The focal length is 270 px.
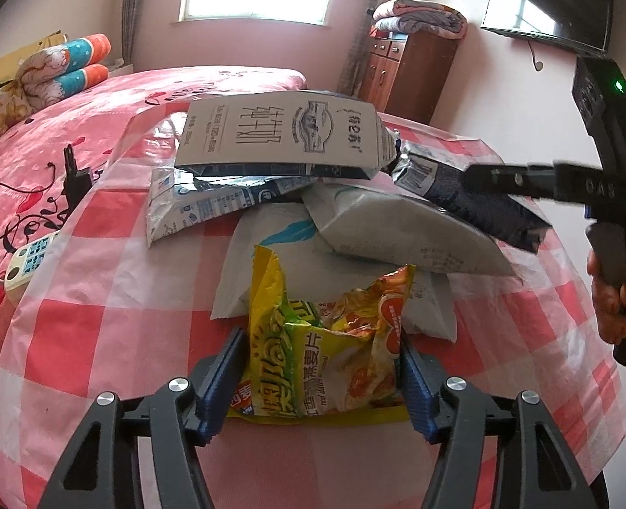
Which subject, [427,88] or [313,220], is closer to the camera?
[313,220]

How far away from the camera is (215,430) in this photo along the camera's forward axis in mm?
64

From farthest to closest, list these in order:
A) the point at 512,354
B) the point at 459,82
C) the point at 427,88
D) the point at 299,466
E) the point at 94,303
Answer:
1. the point at 427,88
2. the point at 459,82
3. the point at 512,354
4. the point at 94,303
5. the point at 299,466

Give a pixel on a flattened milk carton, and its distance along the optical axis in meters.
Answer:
(278, 134), 0.153 meters

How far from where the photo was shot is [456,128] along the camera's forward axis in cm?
114.9

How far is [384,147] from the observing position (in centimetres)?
15.8

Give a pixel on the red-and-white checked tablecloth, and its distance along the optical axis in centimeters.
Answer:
[115,336], 11.1 centimeters

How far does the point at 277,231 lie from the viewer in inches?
5.98

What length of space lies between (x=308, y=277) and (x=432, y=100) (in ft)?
5.51

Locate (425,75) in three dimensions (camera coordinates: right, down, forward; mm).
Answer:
(642, -1039, 1205)

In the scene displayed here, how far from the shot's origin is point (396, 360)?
3.60 inches

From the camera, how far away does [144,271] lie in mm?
141

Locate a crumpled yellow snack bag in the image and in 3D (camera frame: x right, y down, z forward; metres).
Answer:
(322, 349), at (0.003, 0.034, 0.091)

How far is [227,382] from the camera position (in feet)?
0.27

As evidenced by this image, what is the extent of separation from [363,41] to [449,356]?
8.596ft

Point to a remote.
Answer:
(27, 261)

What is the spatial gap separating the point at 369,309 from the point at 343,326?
0.01m

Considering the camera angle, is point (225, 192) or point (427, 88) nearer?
point (225, 192)

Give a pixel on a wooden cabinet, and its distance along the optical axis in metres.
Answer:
[410, 63], 1.163 metres

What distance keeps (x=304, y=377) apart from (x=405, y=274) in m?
0.06

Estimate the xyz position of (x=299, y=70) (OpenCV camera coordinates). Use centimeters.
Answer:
(-13.4, -172.3, 209.4)

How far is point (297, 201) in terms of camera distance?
0.583 ft
